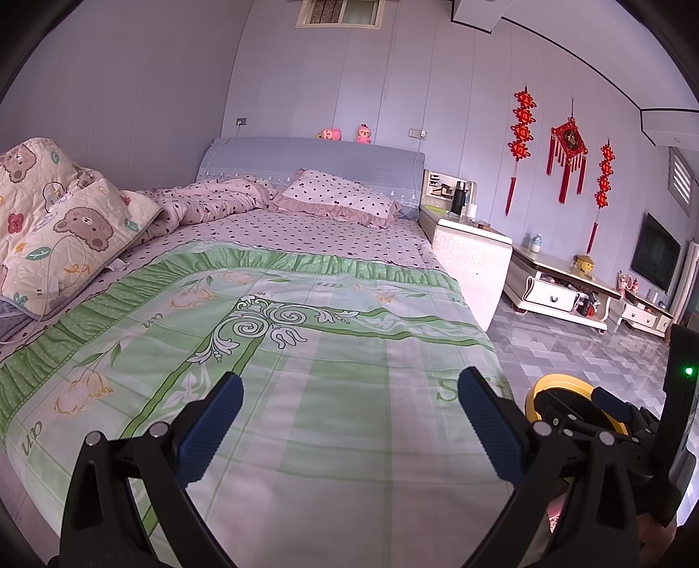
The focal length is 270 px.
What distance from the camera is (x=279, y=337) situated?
472 mm

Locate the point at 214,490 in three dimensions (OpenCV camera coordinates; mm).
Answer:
(-138, 197, 196)

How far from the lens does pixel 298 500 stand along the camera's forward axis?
0.209 meters

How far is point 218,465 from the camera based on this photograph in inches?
8.85

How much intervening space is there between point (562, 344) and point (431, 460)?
6.375ft

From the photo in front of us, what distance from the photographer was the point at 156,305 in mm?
482

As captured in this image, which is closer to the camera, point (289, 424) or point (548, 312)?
point (289, 424)

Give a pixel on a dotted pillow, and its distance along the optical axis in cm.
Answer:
[336,194], 169.4 cm

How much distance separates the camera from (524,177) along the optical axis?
6.554 feet

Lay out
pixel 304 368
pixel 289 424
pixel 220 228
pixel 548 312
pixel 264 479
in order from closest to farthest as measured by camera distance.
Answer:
pixel 264 479 → pixel 289 424 → pixel 304 368 → pixel 220 228 → pixel 548 312

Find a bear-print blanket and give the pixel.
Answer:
(65, 227)

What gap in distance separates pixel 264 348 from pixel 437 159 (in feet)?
7.620

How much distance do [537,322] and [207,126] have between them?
345.2 cm

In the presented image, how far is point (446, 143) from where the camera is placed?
6.620ft

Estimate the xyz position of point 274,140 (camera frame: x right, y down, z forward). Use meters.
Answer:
(-0.673, -1.418, 2.048)

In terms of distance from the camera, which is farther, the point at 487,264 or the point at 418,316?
the point at 487,264

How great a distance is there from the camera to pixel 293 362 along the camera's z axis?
41.6cm

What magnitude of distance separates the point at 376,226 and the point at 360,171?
66.9 centimetres

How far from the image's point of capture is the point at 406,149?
2.105m
